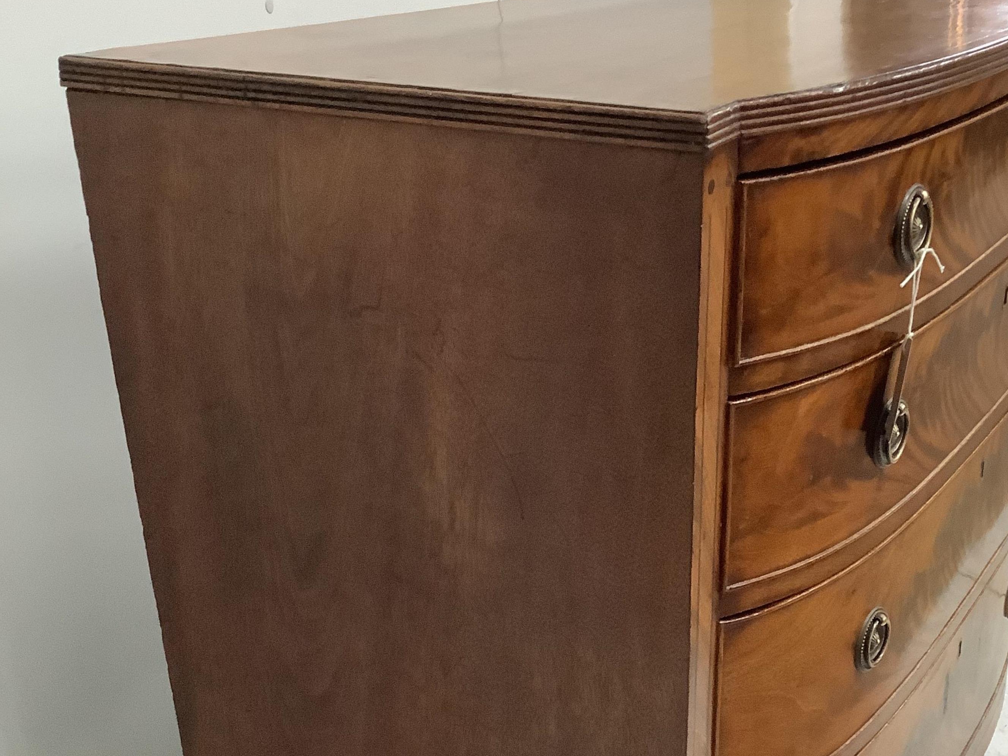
Would you say the third drawer at (824, 625) sits under 10 feet away from the camera?
A: No
B: Yes
B
Please report the distance between the lens and the white string tie.
A: 21.3 feet
B: 10.3 feet
C: 4.9 feet
D: 44.3 feet
C
What's the length of the vector from the white string tie at (916, 284) to the mahogany bow front chest of drawers at (585, 493)?
A: 0.5 feet
B: 2.1 feet
C: 0.2 feet
D: 1.0 feet
D
Tell me the distance between the camera and the mahogany bow front chest of drawers.
A: 23.3 feet
B: 7.9 feet
C: 13.6 feet
D: 4.6 feet
D
how far away is the spot at (398, 131) from the camera in this shot
A: 8.5 feet
B: 4.5 feet
B
how far away is the spot at (716, 727) from the camera in this shot
A: 2.5 feet
B: 4.9 feet
B
